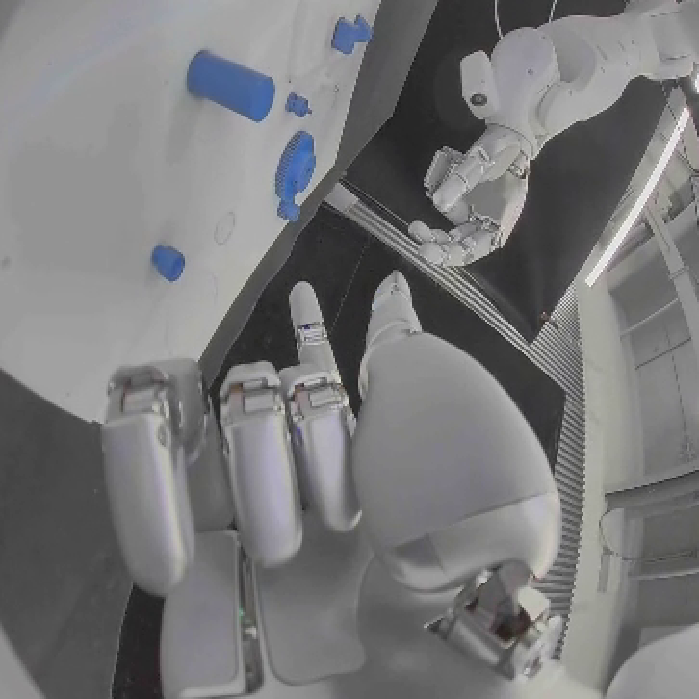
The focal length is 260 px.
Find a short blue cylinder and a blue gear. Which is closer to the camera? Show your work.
Short blue cylinder: pixel (233, 85), depth ≈ 7.5 cm
Blue gear: pixel (297, 162), depth ≈ 22.4 cm
Depths: 7.5 < 22.4
Answer: short blue cylinder
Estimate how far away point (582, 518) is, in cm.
106.2
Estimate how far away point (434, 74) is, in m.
0.686
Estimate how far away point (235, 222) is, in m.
0.189
